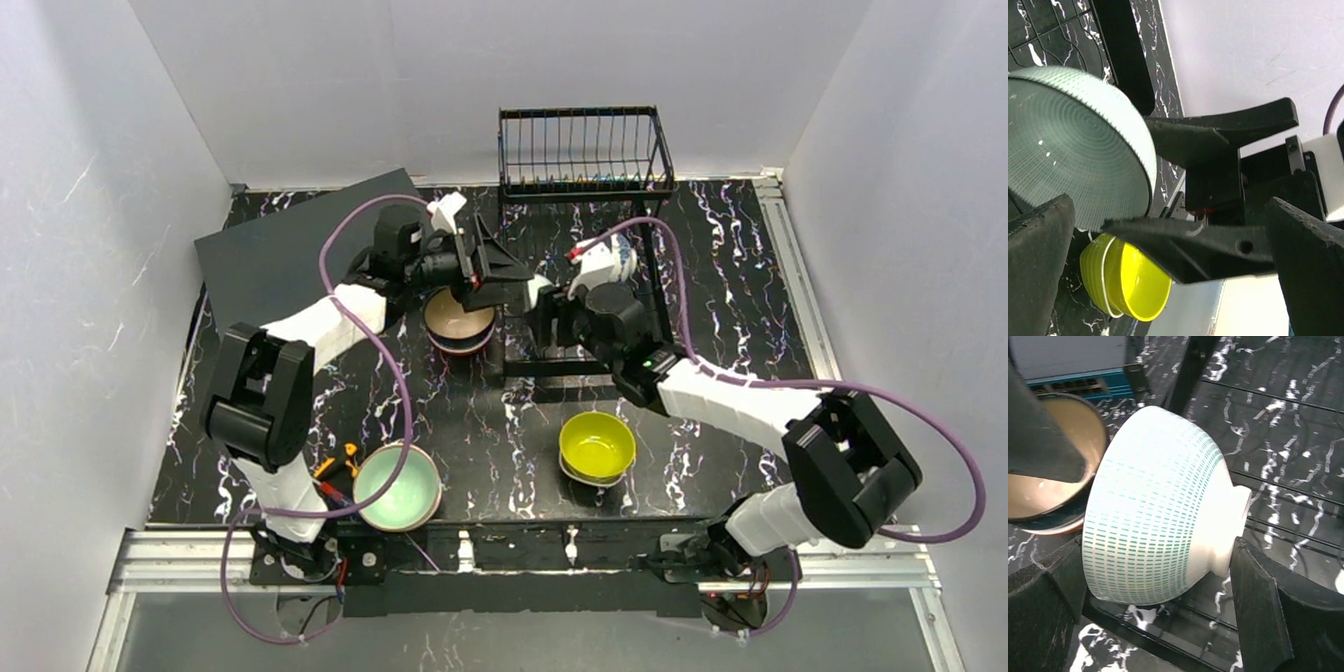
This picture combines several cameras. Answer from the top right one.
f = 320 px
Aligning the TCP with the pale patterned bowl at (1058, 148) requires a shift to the left.
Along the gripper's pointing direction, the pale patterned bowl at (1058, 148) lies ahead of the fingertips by 0.048 meters.
